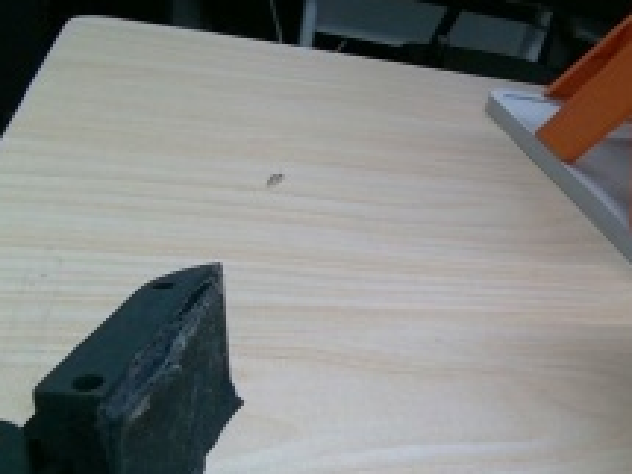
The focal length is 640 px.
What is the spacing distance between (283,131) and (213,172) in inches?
2.55

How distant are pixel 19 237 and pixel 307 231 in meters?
0.10

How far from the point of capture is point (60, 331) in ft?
0.64

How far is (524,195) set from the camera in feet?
1.07

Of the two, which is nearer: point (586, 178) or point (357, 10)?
point (586, 178)

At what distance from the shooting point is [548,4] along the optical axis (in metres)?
1.08

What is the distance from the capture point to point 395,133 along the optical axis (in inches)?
14.54

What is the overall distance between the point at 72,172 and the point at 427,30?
1.83m

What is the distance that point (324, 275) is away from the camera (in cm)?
23.7

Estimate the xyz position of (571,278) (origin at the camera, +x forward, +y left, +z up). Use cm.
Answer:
(26.5, -11.1, -1.8)

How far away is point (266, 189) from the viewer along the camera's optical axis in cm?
28.6

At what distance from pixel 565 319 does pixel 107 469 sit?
20.6 centimetres

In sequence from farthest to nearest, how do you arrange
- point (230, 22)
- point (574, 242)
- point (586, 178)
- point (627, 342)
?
1. point (230, 22)
2. point (586, 178)
3. point (574, 242)
4. point (627, 342)

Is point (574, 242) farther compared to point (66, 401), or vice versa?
point (574, 242)

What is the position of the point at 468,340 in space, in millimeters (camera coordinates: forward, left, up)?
(217, -54, -36)

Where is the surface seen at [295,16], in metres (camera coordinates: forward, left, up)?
(2.034, 0.055, 0.678)

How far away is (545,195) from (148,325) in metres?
0.29

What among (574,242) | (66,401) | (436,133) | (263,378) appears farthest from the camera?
(436,133)

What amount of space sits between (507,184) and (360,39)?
1.75 metres

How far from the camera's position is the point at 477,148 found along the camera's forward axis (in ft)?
1.22

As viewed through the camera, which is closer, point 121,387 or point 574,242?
point 121,387

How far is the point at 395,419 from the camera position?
18.1 centimetres

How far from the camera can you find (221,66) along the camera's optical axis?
16.39 inches
